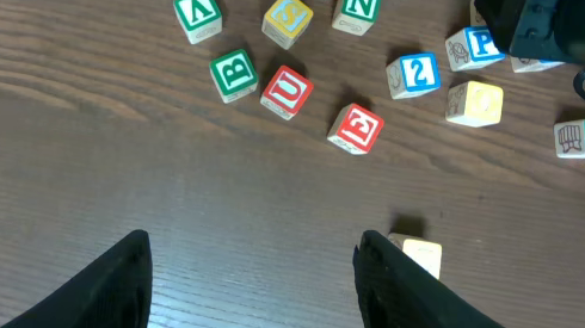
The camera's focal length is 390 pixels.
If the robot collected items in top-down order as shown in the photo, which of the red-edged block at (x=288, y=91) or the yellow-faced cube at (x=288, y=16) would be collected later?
the red-edged block
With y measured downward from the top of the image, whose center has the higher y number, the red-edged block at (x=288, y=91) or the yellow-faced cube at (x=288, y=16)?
the red-edged block
